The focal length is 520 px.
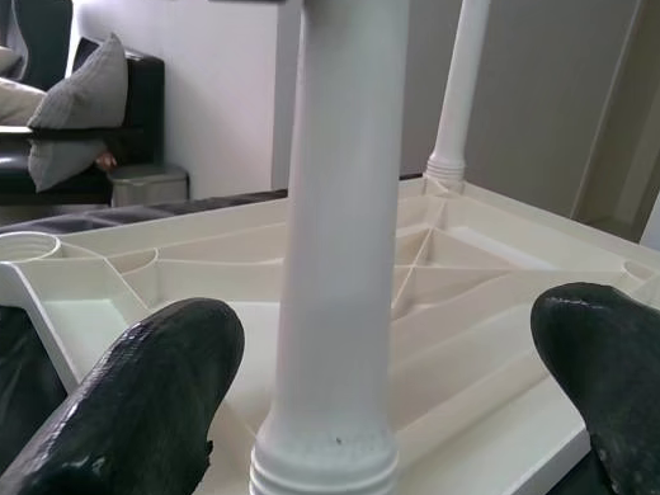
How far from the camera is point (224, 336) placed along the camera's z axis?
9.4 cm

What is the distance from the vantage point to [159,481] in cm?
6.5

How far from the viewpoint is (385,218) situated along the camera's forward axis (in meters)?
0.130

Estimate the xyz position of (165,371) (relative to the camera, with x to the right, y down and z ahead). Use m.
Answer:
(-0.023, 0.017, 0.072)

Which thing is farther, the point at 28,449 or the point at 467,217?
the point at 467,217

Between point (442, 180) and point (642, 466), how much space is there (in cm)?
50.1

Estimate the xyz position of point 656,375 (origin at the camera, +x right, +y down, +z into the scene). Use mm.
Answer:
(45, 18, 68)

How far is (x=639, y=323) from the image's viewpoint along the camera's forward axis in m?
0.076

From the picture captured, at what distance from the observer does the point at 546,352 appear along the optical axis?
0.316ft

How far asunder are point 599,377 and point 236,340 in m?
0.065

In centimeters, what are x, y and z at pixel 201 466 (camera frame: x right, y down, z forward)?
(-2.0, 3.4, 7.9)

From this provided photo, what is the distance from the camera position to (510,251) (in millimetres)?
449

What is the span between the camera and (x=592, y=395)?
0.080 metres

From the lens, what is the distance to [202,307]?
0.308 ft

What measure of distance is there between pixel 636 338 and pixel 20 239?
36.8cm

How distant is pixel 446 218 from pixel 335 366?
16.71 inches

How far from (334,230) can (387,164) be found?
2.1 cm

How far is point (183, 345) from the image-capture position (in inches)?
3.12
